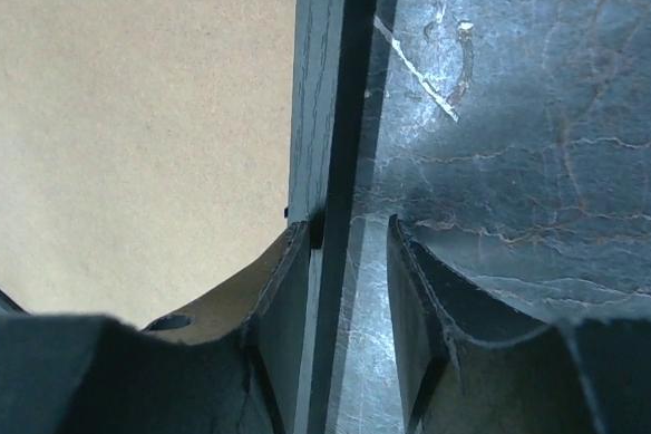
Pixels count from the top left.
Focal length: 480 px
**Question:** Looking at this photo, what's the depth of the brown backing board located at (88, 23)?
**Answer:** 7.5 in

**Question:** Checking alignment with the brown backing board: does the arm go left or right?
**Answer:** left

